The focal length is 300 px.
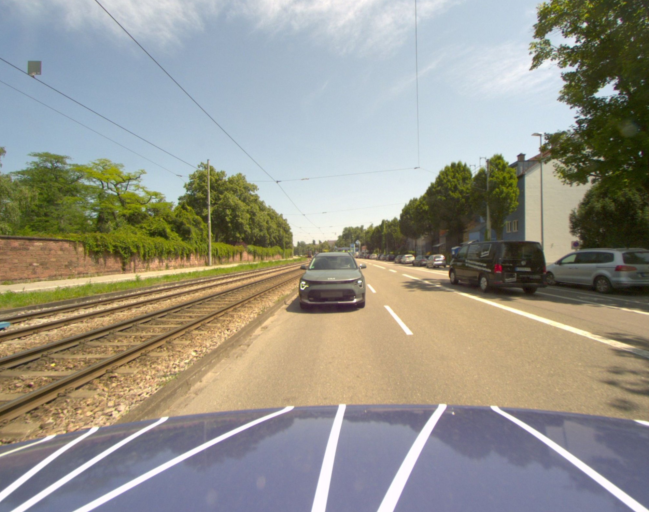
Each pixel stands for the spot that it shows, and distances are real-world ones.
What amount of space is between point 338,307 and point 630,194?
18820 millimetres

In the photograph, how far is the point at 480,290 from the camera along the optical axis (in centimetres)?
1207

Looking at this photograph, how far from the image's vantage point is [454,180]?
3662cm

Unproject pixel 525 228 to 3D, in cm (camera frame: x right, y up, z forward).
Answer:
(1981, 267, 2782)

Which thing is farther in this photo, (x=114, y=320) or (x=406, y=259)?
(x=406, y=259)

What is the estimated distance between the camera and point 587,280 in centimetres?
1122

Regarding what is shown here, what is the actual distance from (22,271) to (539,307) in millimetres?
20558

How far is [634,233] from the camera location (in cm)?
1545

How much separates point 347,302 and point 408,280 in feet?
29.2

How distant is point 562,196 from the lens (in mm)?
27444

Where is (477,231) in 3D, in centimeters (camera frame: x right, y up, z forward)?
(1768, 279, 3293)

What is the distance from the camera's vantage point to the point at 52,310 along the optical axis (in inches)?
361

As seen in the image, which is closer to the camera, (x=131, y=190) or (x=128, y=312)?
(x=128, y=312)

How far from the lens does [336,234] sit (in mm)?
60567

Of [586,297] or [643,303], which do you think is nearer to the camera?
[643,303]

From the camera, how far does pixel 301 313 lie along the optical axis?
8.17m

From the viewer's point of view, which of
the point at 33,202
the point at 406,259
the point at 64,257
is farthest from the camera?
the point at 406,259

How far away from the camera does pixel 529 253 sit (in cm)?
955

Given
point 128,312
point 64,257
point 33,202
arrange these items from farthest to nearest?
1. point 33,202
2. point 64,257
3. point 128,312

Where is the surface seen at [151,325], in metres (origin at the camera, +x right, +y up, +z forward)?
(-4.09, -1.67, 7.35)

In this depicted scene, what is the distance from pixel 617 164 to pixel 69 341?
18.9 meters

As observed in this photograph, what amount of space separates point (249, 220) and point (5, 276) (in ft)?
124

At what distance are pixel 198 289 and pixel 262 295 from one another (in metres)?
5.13
